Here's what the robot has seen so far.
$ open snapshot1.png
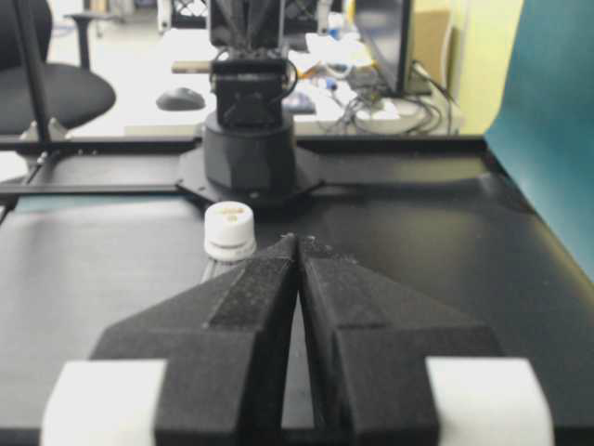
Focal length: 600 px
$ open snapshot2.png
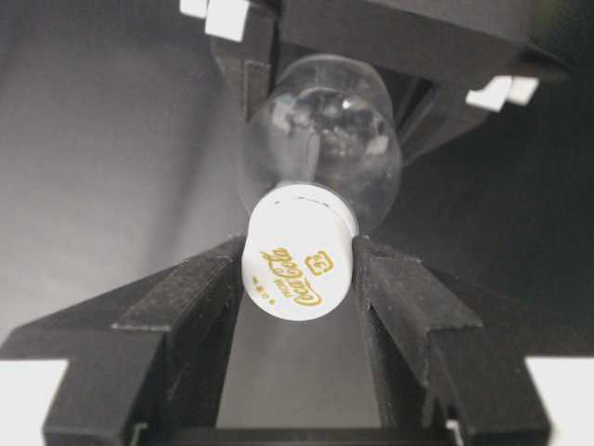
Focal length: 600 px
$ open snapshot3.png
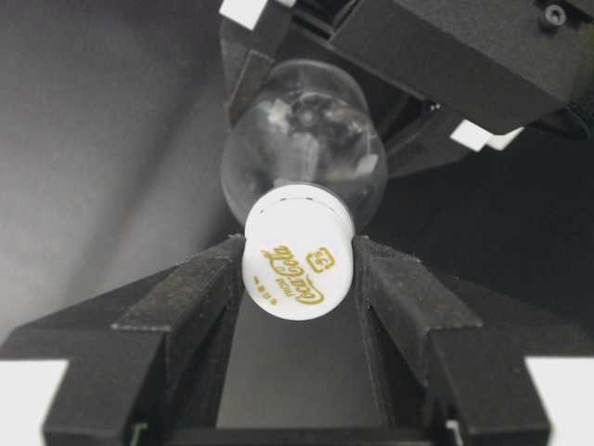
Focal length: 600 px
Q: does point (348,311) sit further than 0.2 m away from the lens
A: Yes.
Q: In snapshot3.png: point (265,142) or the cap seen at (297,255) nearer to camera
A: The cap seen at (297,255).
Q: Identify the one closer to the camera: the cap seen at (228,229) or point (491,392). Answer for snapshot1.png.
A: Point (491,392).
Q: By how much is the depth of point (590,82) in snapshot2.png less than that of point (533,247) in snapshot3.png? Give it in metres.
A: 0.051 m.
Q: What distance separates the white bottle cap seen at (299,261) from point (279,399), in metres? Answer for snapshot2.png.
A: 0.293 m.
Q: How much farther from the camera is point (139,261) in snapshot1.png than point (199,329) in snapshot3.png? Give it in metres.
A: 0.574 m.
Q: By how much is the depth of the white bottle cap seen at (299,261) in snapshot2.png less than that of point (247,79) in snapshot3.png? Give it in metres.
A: 0.116 m.
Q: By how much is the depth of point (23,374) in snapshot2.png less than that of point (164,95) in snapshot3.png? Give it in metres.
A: 0.269 m.
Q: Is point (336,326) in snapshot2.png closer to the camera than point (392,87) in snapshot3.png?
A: No.
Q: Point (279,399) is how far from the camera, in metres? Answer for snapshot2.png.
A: 0.428 m.
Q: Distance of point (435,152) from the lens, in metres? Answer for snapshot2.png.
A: 0.347 m.
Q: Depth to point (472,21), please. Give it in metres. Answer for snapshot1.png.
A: 2.298 m.
